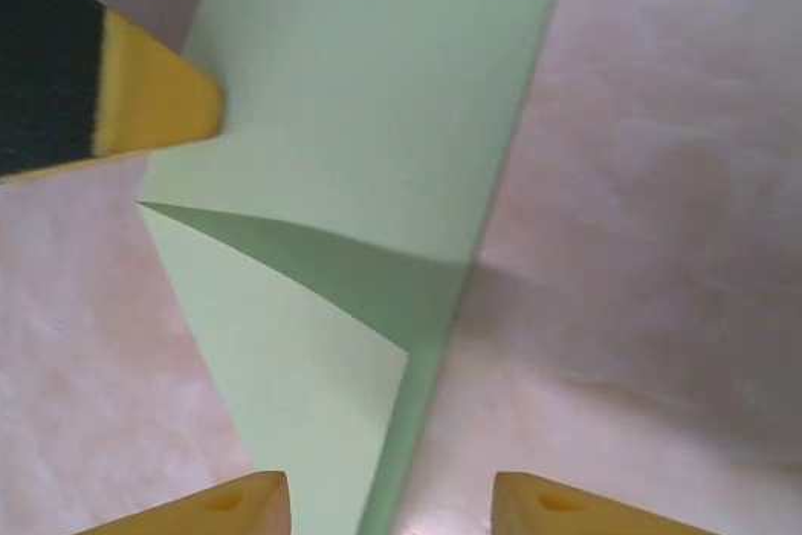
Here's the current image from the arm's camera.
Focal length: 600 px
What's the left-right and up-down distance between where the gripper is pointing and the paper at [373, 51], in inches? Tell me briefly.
Shift 0.2 inches left and 2.2 inches up.
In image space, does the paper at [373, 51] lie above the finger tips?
Yes.
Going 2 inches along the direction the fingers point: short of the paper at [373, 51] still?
Yes
